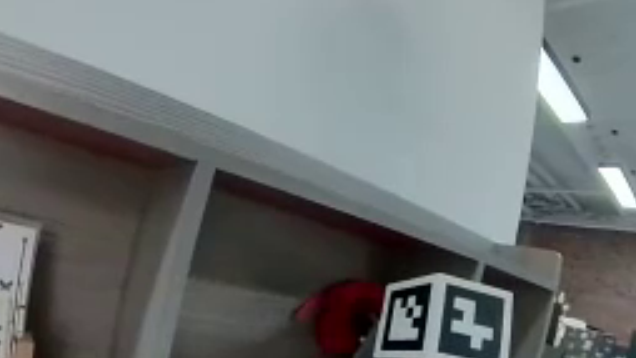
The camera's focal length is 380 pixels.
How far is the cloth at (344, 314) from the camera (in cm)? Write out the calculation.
True size: about 9.6 cm
Endpoints: (314, 336), (382, 289)
Size in pixels = sqrt((382 - 314)^2 + (336 - 289)^2) = 83 px
Depth = focal length * true size / size in pixels = 380 * 9.6 / 83 = 44.0 cm
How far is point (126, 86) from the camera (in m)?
0.28
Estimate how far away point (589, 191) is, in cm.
464.5
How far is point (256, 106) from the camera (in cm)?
36.3
